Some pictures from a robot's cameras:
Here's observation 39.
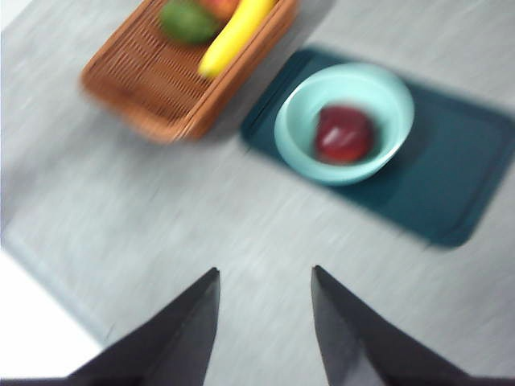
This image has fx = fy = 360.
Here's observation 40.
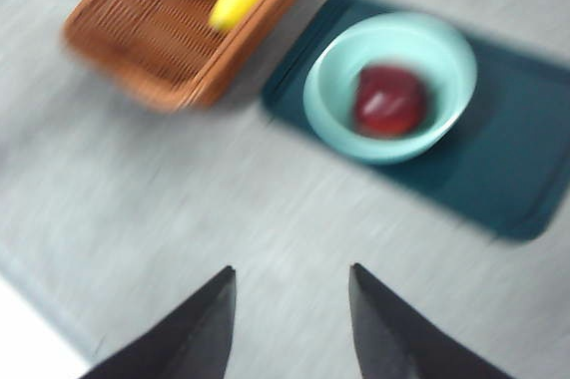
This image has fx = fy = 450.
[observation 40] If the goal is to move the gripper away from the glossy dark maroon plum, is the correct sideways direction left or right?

Left.

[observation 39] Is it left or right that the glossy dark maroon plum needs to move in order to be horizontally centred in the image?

Left.

